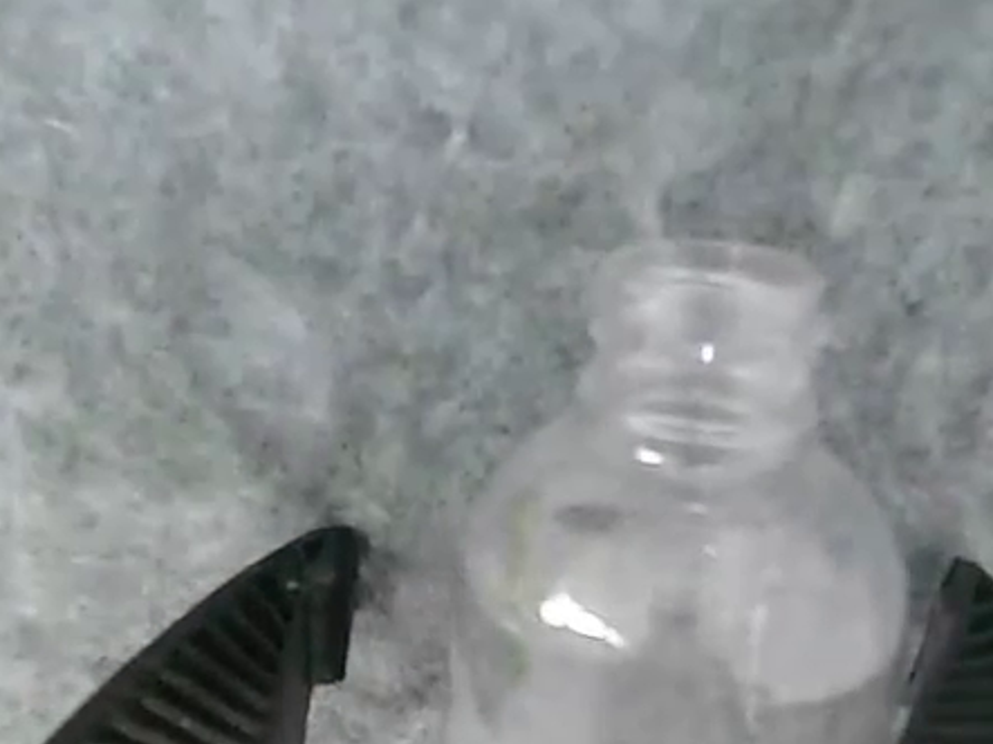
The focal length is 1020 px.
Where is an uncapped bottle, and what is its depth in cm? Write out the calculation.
Pixel: (675, 610)
Endpoints: (458, 577), (910, 593)
Size in pixels = √((910 − 458)² + (593 − 577)²) = 452 px
True size ≈ 4.9 cm
Depth = focal length × true size ÷ size in pixels = 1020 × 4.9 ÷ 452 = 11.1 cm
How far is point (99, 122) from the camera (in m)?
0.099
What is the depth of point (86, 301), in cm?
10.6
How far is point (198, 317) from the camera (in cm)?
10.7
